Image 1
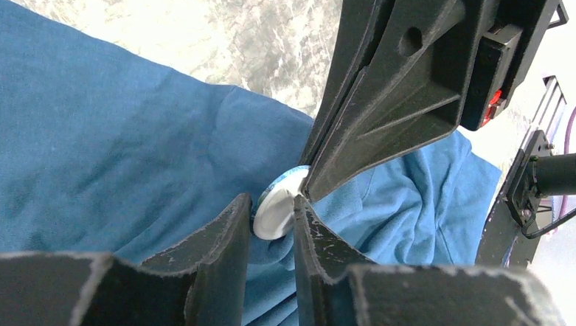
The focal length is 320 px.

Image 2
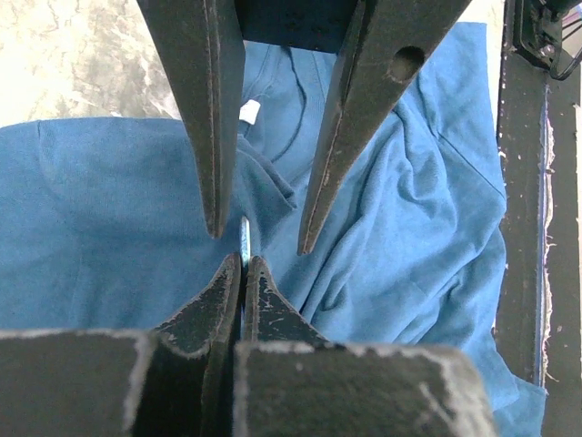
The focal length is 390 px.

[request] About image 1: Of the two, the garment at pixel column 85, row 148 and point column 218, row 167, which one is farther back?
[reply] point column 218, row 167
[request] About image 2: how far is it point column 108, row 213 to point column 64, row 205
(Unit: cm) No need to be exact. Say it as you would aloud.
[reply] two centimetres
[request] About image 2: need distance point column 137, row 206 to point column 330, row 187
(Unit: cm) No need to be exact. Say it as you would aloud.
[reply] eleven centimetres
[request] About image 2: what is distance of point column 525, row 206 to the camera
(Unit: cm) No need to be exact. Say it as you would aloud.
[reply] thirty-nine centimetres
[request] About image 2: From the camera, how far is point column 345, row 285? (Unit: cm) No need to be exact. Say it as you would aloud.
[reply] twenty-seven centimetres
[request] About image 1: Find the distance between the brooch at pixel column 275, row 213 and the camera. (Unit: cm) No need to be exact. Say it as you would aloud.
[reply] fourteen centimetres
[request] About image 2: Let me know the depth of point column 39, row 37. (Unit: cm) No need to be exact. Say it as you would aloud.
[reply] twenty-two centimetres
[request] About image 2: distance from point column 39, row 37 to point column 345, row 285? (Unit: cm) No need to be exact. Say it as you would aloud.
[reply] twenty-four centimetres
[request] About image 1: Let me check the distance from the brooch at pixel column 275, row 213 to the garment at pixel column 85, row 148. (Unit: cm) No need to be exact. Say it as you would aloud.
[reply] twelve centimetres
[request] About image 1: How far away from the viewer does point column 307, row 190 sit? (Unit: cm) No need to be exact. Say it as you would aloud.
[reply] fifteen centimetres
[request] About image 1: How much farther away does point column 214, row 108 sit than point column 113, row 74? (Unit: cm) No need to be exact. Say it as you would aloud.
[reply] three centimetres
